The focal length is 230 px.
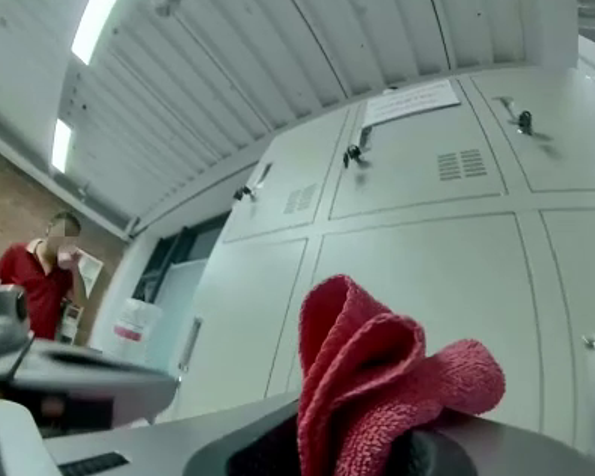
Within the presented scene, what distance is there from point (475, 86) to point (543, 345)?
0.544 m

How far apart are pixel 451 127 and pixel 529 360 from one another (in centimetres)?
38.9

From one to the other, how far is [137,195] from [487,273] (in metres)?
4.539

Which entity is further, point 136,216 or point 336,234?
point 136,216

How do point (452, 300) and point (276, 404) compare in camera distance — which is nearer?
point (276, 404)

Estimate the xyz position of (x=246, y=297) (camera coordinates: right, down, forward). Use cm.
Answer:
(-8.9, 9.9, 38.0)

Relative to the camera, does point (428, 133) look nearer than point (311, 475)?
No

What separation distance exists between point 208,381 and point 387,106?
2.247ft

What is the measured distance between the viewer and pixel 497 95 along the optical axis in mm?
327

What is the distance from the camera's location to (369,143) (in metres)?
0.443

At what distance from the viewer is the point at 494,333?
0.146 meters

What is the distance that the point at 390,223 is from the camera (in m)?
0.294

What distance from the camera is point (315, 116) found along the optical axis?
1.745 m

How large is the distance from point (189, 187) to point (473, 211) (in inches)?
128.98

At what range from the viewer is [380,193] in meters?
0.340

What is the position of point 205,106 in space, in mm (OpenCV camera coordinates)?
(-843, -1197, 1965)

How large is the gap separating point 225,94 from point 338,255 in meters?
2.066

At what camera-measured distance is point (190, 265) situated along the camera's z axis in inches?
113.38

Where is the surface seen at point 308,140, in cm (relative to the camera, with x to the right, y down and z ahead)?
(2.4, -26.7, 62.2)

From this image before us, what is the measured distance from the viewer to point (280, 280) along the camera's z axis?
352mm

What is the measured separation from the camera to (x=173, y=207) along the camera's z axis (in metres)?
3.152

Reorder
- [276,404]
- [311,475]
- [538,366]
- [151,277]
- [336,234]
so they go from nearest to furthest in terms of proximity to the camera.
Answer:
[311,475] → [276,404] → [538,366] → [336,234] → [151,277]

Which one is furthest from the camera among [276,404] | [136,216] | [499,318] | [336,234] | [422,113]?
[136,216]
